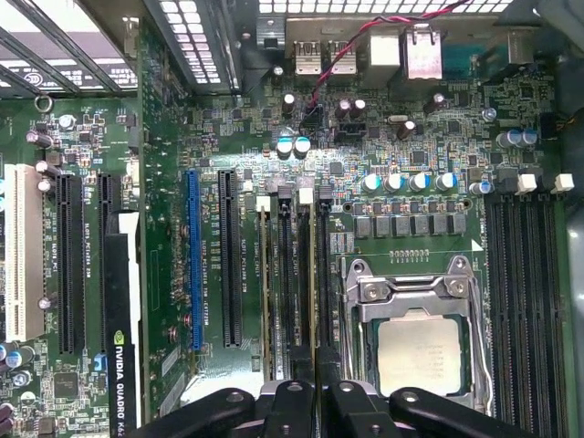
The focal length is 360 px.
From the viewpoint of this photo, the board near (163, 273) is 0.138 meters away.
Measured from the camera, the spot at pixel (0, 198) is 0.179 meters away.
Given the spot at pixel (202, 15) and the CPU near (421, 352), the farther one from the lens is the CPU near (421, 352).
